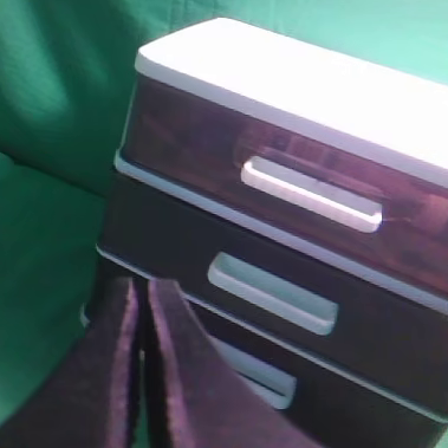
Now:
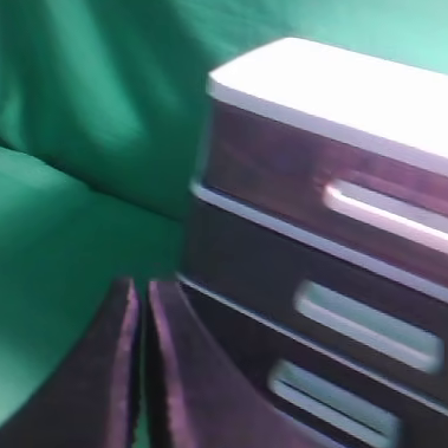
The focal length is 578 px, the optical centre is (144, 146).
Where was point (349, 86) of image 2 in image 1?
[270, 68]
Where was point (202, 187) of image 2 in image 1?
[126, 162]
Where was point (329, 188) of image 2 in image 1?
[247, 164]
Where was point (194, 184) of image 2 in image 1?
[119, 159]
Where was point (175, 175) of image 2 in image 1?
[101, 151]
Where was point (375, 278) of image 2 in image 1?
[285, 250]
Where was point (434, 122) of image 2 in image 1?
[345, 104]
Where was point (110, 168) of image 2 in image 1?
[35, 142]
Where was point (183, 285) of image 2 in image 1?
[104, 257]
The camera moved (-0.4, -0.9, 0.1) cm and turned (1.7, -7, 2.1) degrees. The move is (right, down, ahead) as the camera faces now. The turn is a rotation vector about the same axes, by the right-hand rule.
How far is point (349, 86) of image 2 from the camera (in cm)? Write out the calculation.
Match in image 1: (270, 68)
Lens distortion: small
Corrected for the turn = (270, 68) rotated by (-1.7, 7, -2.1) degrees = (343, 77)
Disparity in y = 77 - 86 = -9 px, too small to triangulate
Depth ≈ 51.2 cm
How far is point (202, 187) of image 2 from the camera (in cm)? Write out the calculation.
Match in image 1: (126, 162)
Lens distortion: small
Corrected for the turn = (126, 162) rotated by (-1.7, 7, -2.1) degrees = (198, 179)
Disparity in y = 179 - 187 = -8 px, too small to triangulate
Depth ≈ 50.4 cm
